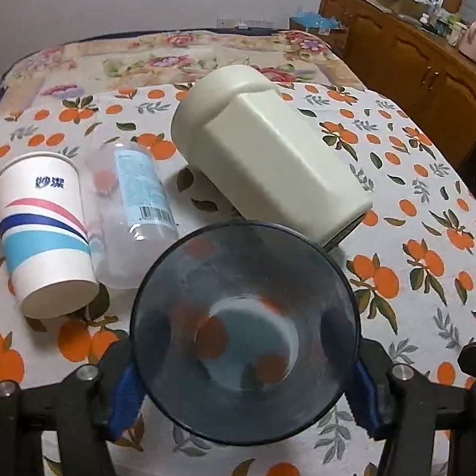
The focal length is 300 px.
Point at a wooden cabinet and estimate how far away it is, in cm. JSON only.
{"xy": [448, 93], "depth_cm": 109.5}
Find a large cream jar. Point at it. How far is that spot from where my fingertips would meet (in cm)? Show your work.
Where the fingertips would meet: at (247, 312), depth ≈ 13.1 cm
Large cream jar: at (269, 156), depth ≈ 17.4 cm
Forward = object depth - fingertip depth = 17.4 - 13.1 = 4.3 cm
Right of the fingertips ≈ 1.3 cm
Down from the fingertips ≈ -8.0 cm
Straight-line distance = √(forward² + right² + down²) = √(4.3² + 1.3² + (-8.0)²) = 9.2 cm
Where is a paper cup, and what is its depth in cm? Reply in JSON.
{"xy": [44, 231], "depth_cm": 13.7}
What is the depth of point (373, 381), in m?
0.074
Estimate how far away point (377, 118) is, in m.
0.367
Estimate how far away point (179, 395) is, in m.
0.087
